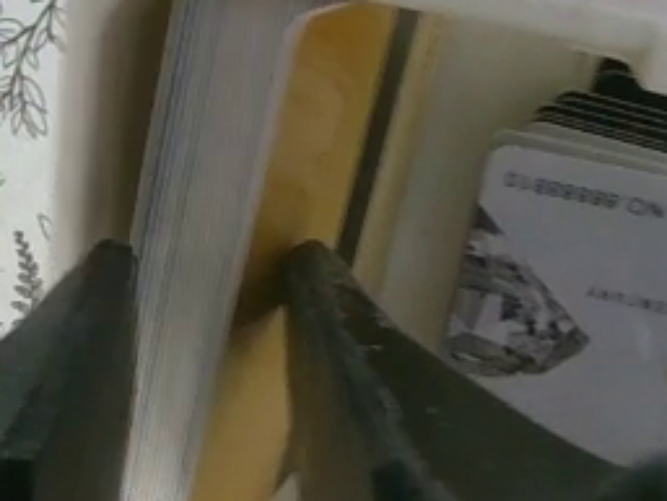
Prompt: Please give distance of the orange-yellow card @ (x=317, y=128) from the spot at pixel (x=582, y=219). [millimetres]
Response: 40

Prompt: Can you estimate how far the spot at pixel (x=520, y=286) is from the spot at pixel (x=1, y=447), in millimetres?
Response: 98

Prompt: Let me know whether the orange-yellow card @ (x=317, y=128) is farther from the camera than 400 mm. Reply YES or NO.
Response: NO

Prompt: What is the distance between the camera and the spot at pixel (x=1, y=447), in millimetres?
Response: 79

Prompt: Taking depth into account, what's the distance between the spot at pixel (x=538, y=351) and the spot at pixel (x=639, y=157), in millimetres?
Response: 31

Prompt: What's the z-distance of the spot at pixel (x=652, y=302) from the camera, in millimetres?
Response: 162

